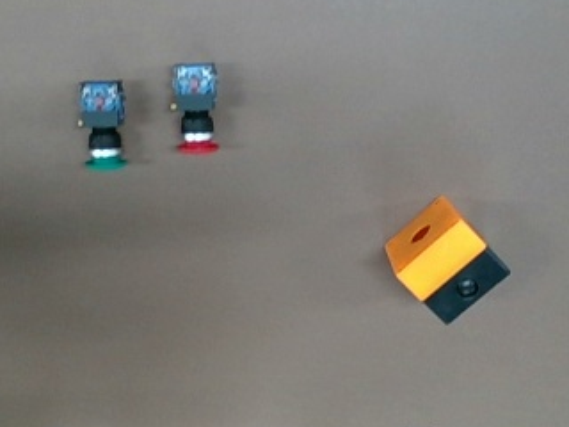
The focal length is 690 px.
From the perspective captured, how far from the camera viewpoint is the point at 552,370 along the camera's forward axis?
70.3cm

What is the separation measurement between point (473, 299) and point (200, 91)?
11.54 inches

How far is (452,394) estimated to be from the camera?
0.712 m

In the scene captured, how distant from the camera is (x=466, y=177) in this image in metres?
0.640

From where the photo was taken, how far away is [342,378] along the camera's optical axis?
0.706 metres

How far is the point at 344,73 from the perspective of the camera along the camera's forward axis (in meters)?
0.611

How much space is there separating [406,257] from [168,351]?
0.262 m

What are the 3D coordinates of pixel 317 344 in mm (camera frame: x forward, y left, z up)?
(695, -32, -130)

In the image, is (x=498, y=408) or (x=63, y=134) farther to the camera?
(x=498, y=408)

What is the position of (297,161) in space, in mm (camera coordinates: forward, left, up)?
(635, -12, 48)

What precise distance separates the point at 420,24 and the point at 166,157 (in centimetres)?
25.6

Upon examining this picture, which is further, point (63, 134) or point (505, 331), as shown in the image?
point (505, 331)

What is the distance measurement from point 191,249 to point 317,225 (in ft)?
0.406

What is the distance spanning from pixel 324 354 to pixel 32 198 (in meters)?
0.325

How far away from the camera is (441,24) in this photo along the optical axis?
0.598 meters

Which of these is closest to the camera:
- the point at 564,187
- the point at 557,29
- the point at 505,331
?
the point at 557,29

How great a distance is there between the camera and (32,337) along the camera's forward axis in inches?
27.25

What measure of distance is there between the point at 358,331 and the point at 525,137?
9.54 inches

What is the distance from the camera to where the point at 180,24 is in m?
0.597

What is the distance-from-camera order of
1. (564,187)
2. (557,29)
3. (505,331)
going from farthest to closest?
(505,331) > (564,187) > (557,29)

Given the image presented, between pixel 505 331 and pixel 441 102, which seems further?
pixel 505 331

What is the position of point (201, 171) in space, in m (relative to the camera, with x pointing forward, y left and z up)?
(0.639, 0.078, 0.039)

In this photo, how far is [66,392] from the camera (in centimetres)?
71.2
